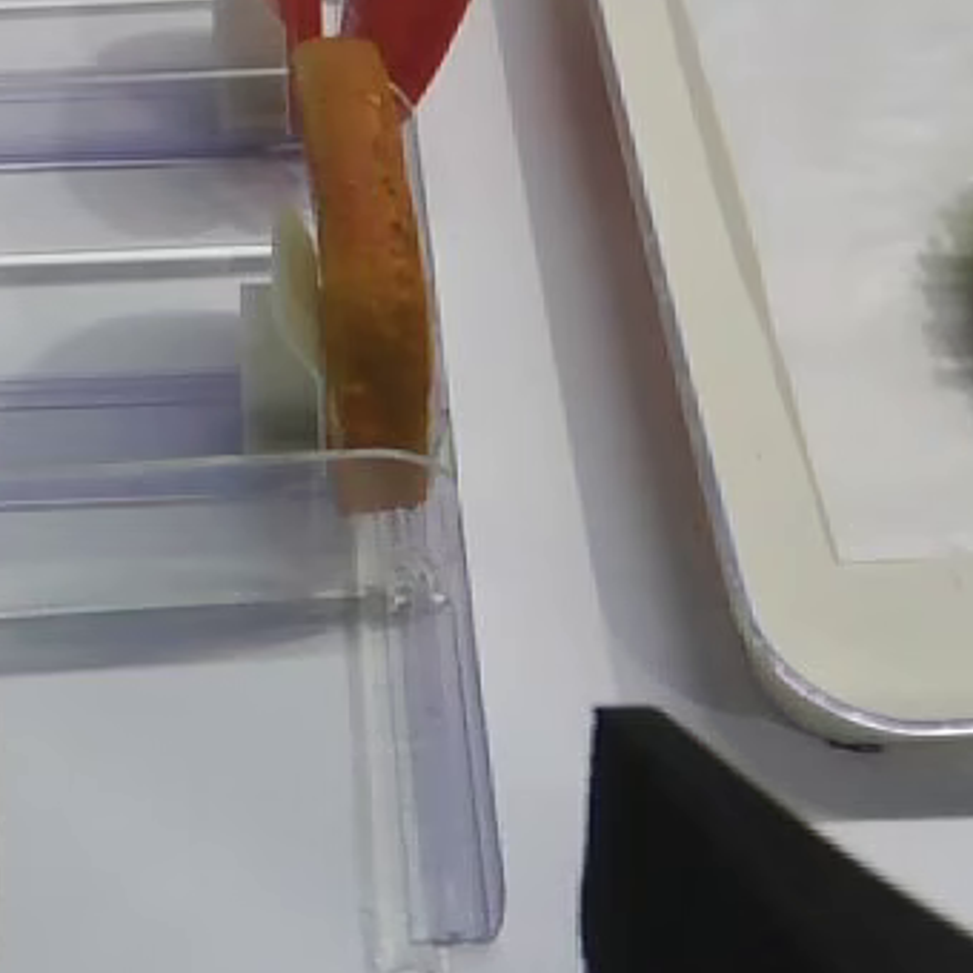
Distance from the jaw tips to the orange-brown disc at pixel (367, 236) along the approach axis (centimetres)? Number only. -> 14.8
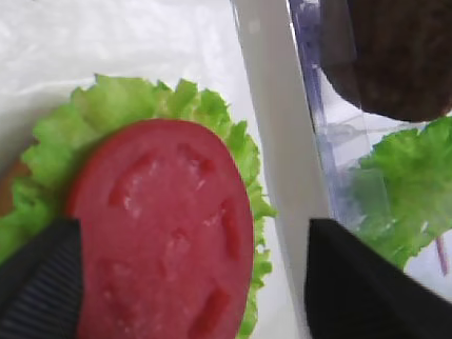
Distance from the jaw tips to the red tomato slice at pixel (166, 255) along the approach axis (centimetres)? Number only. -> 3.3
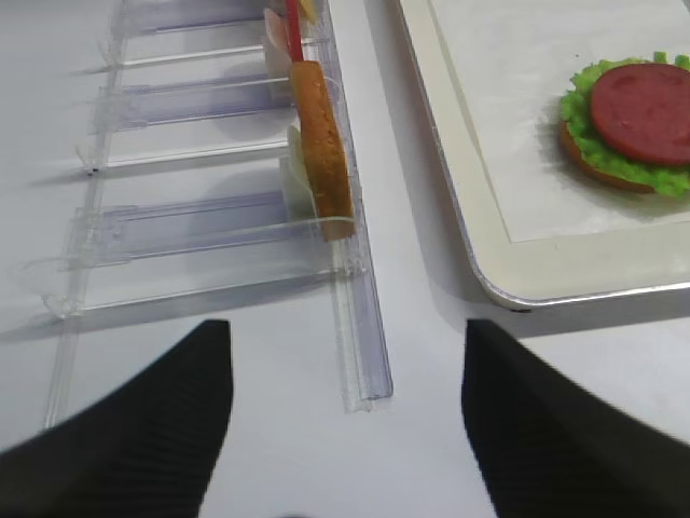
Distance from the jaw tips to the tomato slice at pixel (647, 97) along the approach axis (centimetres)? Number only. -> 24.2
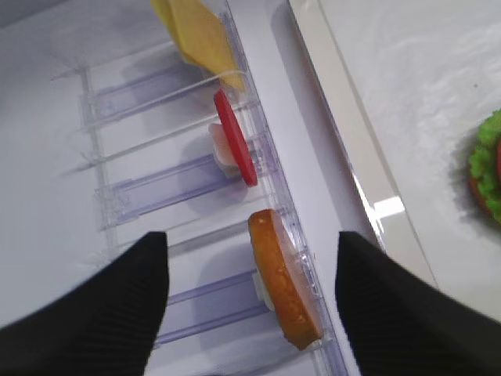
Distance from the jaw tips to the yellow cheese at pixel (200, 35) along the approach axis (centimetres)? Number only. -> 25.3
